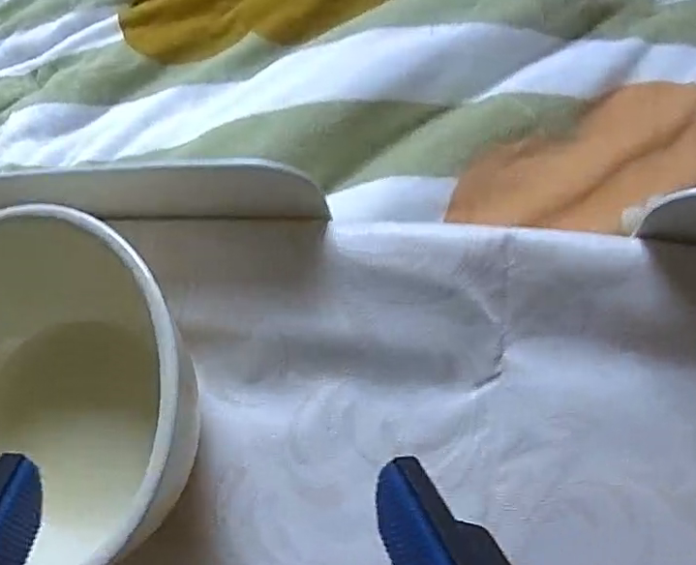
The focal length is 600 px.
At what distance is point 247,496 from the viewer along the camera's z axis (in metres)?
0.17

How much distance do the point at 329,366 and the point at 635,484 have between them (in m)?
0.10

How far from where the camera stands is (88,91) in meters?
0.47

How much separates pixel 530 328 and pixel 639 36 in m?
0.38

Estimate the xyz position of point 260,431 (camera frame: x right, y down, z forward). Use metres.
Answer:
(-0.026, 0.045, 0.175)

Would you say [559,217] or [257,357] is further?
[559,217]

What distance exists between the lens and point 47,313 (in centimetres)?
17.7

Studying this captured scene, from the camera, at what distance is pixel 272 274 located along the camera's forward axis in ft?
0.61

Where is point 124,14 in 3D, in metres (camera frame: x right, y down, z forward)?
(-0.197, -0.257, 0.493)

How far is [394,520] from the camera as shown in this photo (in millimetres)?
106

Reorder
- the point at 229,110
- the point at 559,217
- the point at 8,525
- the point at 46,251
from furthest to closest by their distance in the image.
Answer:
the point at 229,110 → the point at 559,217 → the point at 46,251 → the point at 8,525

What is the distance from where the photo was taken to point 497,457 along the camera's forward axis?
163 millimetres

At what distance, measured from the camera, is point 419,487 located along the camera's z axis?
104mm

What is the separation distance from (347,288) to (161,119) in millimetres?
334

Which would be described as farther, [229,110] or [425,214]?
[229,110]

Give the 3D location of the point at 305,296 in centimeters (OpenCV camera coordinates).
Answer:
(-1.3, 0.4, 18.2)

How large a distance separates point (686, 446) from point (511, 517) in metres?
0.06

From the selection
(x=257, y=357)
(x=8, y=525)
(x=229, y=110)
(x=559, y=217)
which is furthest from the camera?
(x=229, y=110)

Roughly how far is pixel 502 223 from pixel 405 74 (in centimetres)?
12.5

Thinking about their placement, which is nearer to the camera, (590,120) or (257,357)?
(257,357)

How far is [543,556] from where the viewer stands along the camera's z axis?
152mm

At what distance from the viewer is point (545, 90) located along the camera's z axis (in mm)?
407

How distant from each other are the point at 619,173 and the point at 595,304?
0.26m
